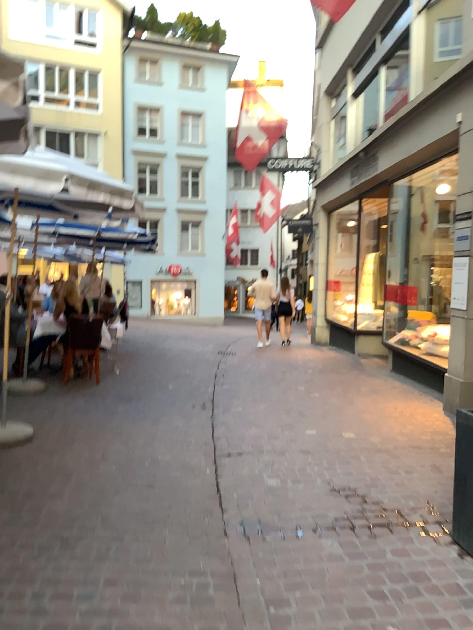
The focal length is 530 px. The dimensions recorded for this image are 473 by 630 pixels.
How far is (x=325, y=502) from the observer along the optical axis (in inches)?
129

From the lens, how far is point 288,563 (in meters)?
2.57

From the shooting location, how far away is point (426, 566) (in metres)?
2.55

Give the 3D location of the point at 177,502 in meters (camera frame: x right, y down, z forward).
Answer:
(-0.36, 1.20, 3.25)

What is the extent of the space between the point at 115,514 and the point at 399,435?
261 centimetres

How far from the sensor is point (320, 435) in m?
4.61

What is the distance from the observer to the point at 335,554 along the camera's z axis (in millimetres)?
2664

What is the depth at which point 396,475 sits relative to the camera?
3.68 meters

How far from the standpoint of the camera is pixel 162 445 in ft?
14.1

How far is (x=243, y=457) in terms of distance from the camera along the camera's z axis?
4.08m

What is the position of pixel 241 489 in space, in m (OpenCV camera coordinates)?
(0.04, 1.20, 3.47)

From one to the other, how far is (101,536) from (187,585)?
0.64m

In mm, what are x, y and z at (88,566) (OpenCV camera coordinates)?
(-689, 1212, 2473)

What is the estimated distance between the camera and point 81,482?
345 centimetres
